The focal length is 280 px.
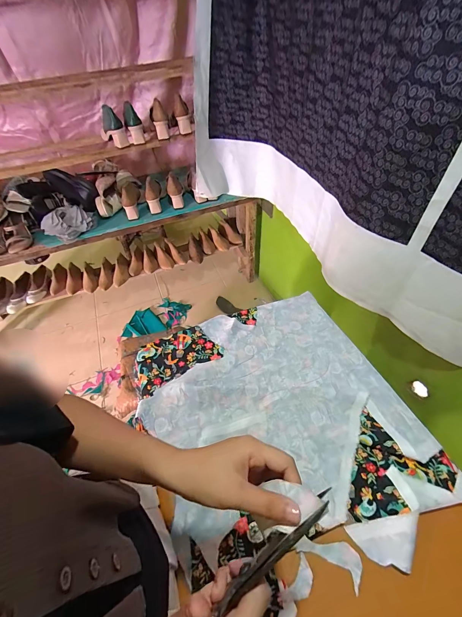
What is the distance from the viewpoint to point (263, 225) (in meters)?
1.383

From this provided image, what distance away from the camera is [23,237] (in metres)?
1.094

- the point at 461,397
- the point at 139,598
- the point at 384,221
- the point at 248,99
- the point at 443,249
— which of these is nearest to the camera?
the point at 139,598

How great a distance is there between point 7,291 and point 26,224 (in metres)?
0.503

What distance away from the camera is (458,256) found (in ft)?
1.839

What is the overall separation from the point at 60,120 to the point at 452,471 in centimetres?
178.3

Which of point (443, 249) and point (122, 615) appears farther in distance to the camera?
point (443, 249)

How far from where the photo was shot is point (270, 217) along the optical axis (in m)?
1.336

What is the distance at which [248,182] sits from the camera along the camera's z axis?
4.005 ft

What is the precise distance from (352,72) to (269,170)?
55.2cm

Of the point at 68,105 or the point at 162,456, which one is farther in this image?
the point at 68,105

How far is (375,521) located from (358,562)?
0.196 ft

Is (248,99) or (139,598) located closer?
(139,598)

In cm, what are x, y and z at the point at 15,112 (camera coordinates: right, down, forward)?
(-83.8, -76.1, 107.1)

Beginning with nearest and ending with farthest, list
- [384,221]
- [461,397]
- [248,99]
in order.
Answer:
[384,221], [461,397], [248,99]

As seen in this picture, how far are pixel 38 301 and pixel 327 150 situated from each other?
143.9 centimetres

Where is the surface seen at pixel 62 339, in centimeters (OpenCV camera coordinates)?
(-94.2, 17.5, 154.0)

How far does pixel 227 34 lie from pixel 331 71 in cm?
46.6

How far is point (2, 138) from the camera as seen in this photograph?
1172 millimetres

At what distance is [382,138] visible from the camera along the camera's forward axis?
0.572 meters

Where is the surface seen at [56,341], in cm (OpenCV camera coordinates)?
(-96.9, 18.5, 153.2)

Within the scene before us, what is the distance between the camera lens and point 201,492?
0.748ft

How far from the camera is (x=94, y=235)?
3.748 feet
